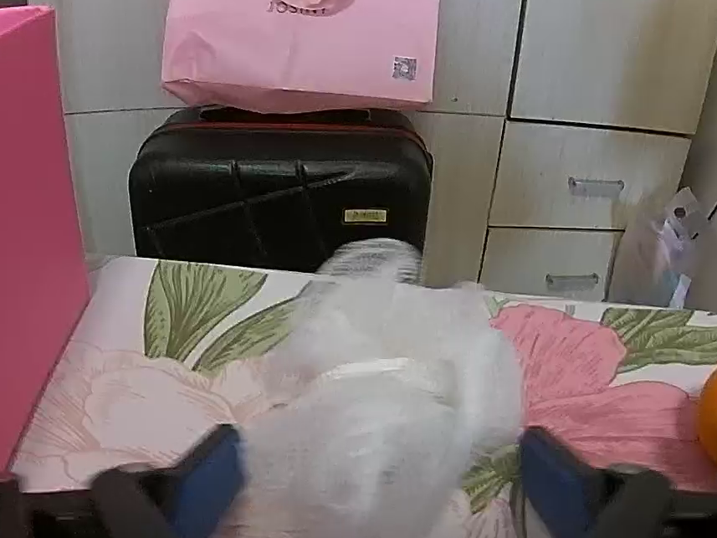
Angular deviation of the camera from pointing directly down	56 deg
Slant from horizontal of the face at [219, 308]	0 deg
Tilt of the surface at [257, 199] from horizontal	82 deg
